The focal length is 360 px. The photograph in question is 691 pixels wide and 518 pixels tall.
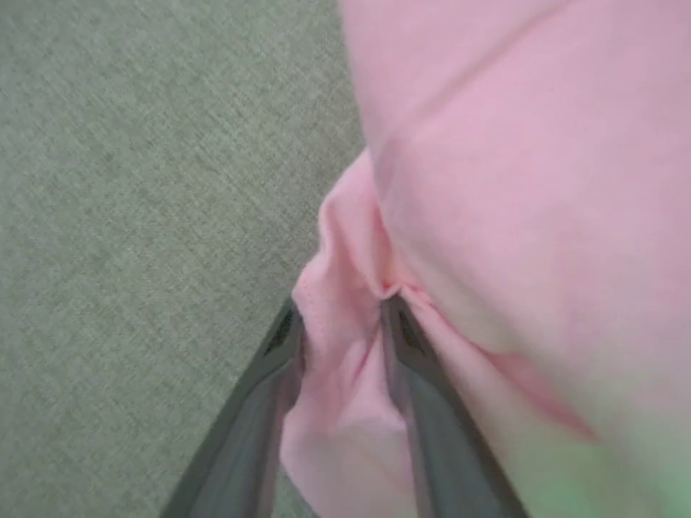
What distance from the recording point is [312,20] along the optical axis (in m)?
0.104

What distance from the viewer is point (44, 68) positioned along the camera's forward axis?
105 millimetres

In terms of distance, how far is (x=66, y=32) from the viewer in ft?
0.349

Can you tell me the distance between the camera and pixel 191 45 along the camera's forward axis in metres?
0.104

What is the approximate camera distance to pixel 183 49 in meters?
0.104

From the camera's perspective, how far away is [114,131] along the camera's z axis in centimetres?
10.2

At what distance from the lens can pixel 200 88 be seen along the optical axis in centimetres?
10.2

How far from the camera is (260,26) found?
10.4 centimetres

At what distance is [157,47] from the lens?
10.5 centimetres

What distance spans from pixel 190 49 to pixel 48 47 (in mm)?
46

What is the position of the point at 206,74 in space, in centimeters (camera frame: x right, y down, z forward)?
(-4.1, -5.4, 10.3)

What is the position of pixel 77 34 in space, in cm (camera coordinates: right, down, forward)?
(-8.3, -7.0, 10.6)

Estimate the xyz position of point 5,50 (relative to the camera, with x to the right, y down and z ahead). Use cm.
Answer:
(-10.8, -6.6, 10.7)
